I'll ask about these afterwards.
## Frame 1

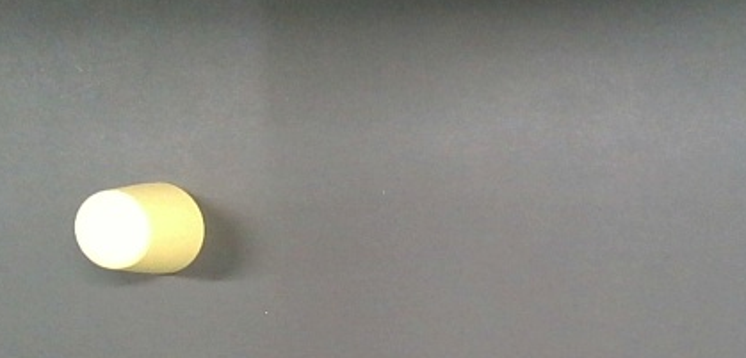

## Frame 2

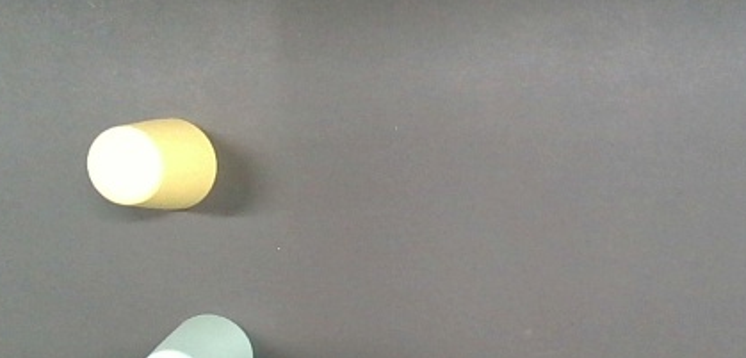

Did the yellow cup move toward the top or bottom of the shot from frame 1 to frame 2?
Top

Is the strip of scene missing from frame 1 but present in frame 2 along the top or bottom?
Bottom

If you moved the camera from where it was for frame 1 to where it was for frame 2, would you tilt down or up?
Down

